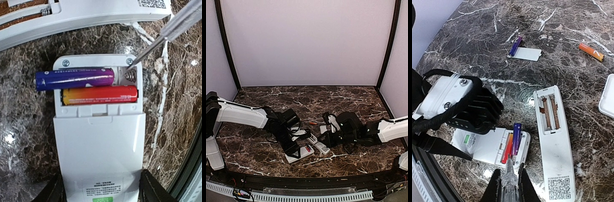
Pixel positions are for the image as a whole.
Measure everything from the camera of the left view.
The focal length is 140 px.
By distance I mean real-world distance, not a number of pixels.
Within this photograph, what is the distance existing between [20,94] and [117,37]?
0.079 m

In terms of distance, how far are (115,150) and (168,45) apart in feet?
0.347

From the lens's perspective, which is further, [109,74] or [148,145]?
[148,145]

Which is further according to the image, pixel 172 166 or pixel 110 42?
pixel 172 166

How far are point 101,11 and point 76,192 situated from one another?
0.115 metres

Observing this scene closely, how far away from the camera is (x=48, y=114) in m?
0.090

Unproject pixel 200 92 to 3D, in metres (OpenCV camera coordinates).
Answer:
(0.121, -0.010, 0.146)

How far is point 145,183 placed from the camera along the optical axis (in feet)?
0.255

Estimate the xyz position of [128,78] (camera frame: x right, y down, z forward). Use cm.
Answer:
(1.6, -1.3, 8.4)

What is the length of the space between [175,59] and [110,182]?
12.2 centimetres

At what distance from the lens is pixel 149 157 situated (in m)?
0.127

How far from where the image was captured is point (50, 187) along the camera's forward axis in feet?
0.225

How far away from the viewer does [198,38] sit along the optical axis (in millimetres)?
137

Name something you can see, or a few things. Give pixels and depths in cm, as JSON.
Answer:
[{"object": "spring", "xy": [131, 76], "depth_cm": 8.4}]

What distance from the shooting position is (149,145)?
4.88 inches

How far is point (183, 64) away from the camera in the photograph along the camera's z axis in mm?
129

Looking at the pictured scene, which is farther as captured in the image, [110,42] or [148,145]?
[148,145]

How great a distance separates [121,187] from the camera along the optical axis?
8.7 centimetres
